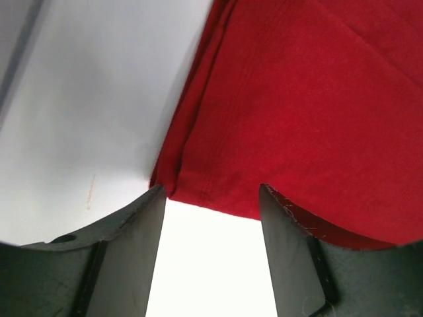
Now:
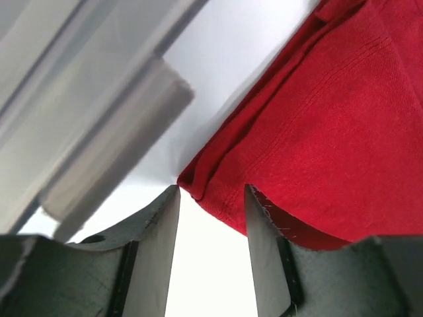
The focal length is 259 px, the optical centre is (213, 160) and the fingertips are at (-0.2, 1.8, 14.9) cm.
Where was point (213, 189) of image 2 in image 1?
[185, 181]
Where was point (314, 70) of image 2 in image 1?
[240, 41]
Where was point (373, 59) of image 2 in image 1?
[292, 11]
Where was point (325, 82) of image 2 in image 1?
[255, 48]
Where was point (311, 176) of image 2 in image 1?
[279, 141]
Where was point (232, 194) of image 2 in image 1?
[207, 181]
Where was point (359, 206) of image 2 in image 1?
[340, 156]
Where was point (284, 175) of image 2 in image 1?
[251, 148]
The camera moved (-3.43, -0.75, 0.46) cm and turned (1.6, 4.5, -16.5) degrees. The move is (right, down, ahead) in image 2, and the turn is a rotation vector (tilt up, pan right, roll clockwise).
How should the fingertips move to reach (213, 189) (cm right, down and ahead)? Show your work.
In image 1: (185, 181)
Lens distortion: small
Corrected for the turn = (185, 181) rotated by (-1.6, -4.5, 16.5) degrees = (158, 177)
Shift in x = 158 − 213 = -55 px
Pixels from centre = 158 − 213 = -55 px
Depth = (focal length × move right − pixels from centre × move ahead) ÷ shift = (259 × (-3.43) − (-55) × 0.46) ÷ (-55) = (-888.37 − (-25.3)) ÷ (-55) = -863.07 ÷ (-55) = 15.7 cm
Right of the camera = (x − centre x) × depth ÷ focal length = (213 − 213) × 15.7 ÷ 259 = 0.0 cm
Down from the camera = (y − centre y) × depth ÷ focal length = (189 − 160) × 15.7 ÷ 259 = 1.8 cm
Offset = (right, down, depth) − fingertips = (0.0, 1.8, 15.7) − (-0.2, 1.8, 14.9) = (0.2, 0.0, 0.8) cm
Between the fingers? yes
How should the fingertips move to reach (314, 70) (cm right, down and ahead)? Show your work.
In image 1: (240, 41)
Lens distortion: small
Corrected for the turn = (240, 41) rotated by (-1.6, -4.5, 16.5) degrees = (251, 60)
Shift in x = 251 − 314 = -63 px
Pixels from centre = 251 − 213 = 38 px
Depth = (focal length × move right − pixels from centre × move ahead) ÷ shift = (259 × (-3.43) − 38 × 0.46) ÷ (-63) = (-888.37 − 17.48) ÷ (-63) = -905.85 ÷ (-63) = 14.4 cm
Right of the camera = (x − centre x) × depth ÷ focal length = (314 − 213) × 14.4 ÷ 259 = 5.6 cm
Down from the camera = (y − centre y) × depth ÷ focal length = (70 − 160) × 14.4 ÷ 259 = -5.0 cm
Offset = (right, down, depth) − fingertips = (5.6, -5.0, 14.4) − (-0.2, 1.8, 14.9) = (5.8, -6.8, -0.5) cm
Between the fingers? no
